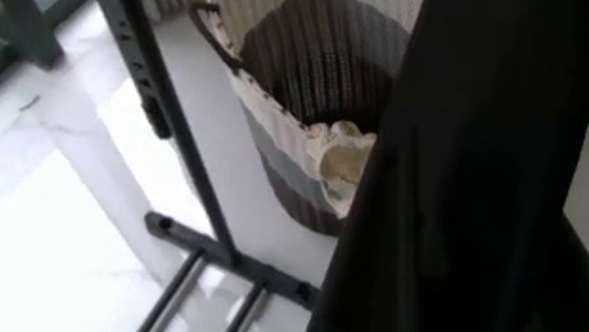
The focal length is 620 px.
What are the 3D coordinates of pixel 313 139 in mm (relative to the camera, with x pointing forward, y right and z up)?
(818, 27, 35)

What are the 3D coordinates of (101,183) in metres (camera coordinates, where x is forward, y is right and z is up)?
(1.343, -0.387, -0.035)

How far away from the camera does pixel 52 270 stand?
48.90 inches

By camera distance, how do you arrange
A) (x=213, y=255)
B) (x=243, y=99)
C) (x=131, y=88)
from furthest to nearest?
(x=131, y=88) > (x=213, y=255) > (x=243, y=99)

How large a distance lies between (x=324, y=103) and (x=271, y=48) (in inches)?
8.64

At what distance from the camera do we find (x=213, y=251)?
1.202 metres

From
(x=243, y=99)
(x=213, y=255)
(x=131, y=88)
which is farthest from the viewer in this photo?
(x=131, y=88)

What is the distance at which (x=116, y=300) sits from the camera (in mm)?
1202

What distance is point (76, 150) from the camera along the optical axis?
54.79 inches

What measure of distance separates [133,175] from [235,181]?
0.210m

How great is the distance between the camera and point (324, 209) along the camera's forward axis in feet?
3.570

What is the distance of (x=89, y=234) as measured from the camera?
50.42 inches

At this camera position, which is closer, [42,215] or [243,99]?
[243,99]

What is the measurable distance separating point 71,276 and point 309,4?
0.682 m

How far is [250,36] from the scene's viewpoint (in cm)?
114.4

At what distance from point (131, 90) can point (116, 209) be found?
1.009 feet

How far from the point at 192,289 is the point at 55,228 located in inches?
12.02

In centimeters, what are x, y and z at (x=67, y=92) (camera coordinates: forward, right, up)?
(147.8, -49.9, 16.6)

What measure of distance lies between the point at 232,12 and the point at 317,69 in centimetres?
30.4

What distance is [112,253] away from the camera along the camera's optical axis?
1.254 metres

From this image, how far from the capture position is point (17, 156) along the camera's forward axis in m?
1.389

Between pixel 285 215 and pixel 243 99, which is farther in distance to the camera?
pixel 285 215
